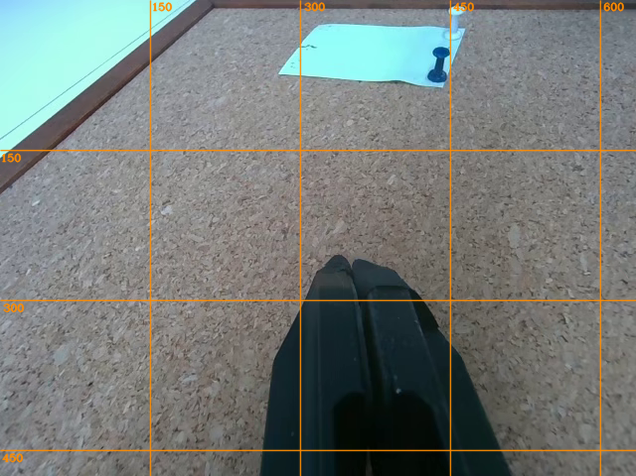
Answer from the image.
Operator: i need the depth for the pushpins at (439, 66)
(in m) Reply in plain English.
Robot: The depth of the pushpins at (439, 66) is 0.159 meters.
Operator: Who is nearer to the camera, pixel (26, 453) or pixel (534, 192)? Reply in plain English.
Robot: Looking at pixel (26, 453) and pixel (534, 192), what sits nearer the lens is pixel (26, 453).
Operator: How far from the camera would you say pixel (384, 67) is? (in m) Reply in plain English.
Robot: The range from the camera to pixel (384, 67) is 0.173 meters.
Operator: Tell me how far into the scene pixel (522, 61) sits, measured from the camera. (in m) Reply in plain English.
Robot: Pixel (522, 61) is at a depth of 0.160 meters.
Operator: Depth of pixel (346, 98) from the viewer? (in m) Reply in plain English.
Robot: The image puts pixel (346, 98) at a depth of 0.162 meters.
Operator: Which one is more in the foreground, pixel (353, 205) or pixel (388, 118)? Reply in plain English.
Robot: In this photo, of pixel (353, 205) and pixel (388, 118), the one closer to the camera is pixel (353, 205).
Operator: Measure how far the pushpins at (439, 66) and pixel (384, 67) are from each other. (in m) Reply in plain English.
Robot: The actual distance between the pushpins at (439, 66) and pixel (384, 67) is close to 0.025 meters.
